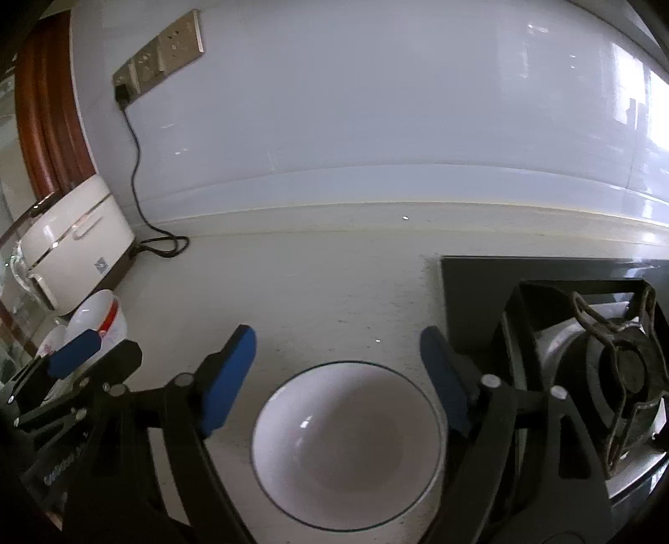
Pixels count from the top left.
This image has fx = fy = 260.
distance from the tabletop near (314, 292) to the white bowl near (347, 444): 16.6 cm
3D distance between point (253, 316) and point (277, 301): 3.1 cm
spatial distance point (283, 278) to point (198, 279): 13.4 cm
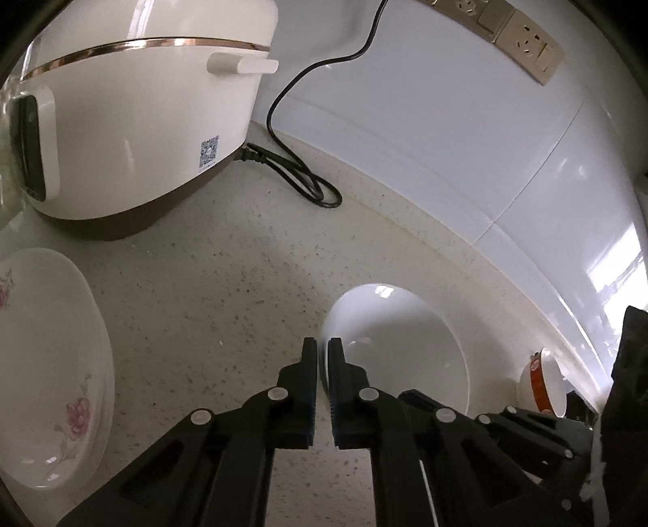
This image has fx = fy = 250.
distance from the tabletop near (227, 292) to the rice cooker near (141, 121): 12.6 cm
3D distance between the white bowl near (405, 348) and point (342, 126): 25.8 cm
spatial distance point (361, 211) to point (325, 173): 6.9 cm
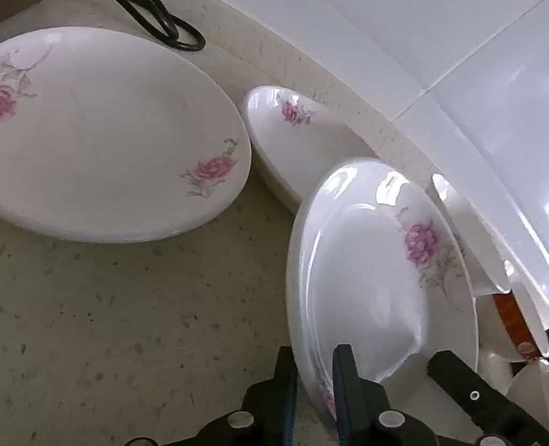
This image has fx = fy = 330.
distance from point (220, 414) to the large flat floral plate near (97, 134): 11.2 cm
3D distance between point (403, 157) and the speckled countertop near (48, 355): 33.9 cm
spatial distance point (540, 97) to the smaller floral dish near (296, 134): 28.3 cm
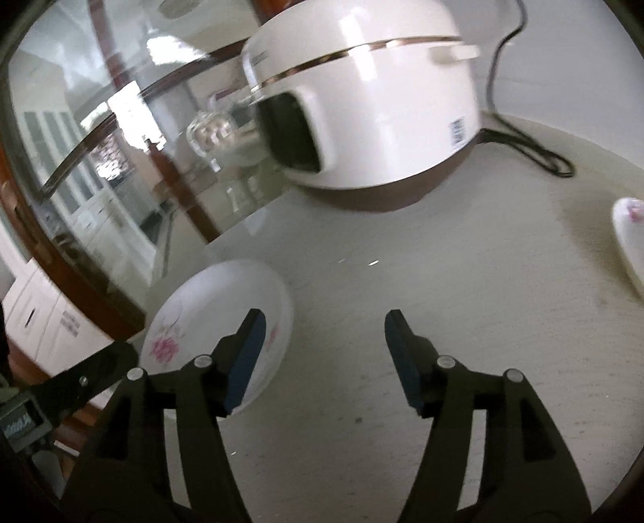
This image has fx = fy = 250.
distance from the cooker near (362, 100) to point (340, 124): 2.5 cm
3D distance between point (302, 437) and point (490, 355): 11.6 cm
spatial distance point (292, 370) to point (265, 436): 4.9 cm
